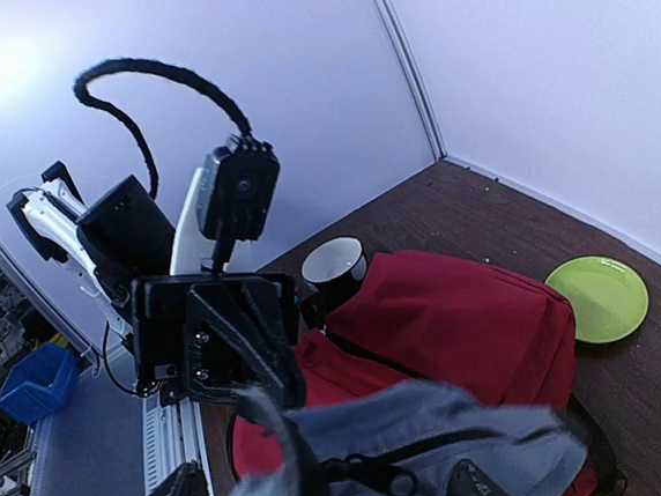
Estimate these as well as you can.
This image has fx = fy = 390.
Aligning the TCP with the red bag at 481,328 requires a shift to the right.
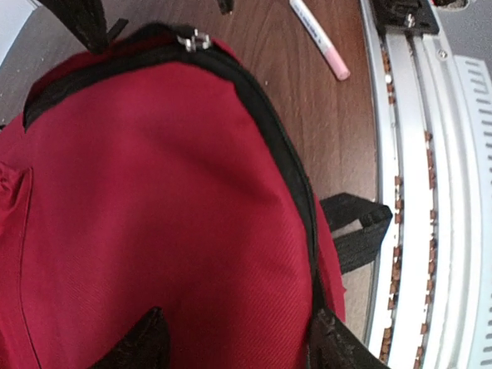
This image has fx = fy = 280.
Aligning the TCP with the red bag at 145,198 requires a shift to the left.
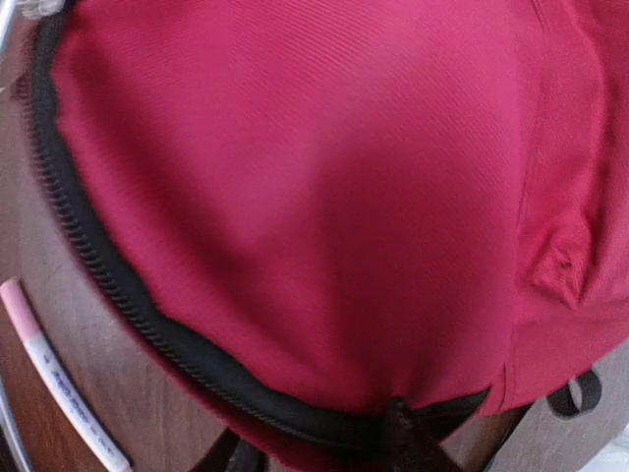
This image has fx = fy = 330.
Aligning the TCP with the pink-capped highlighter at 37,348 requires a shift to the left.
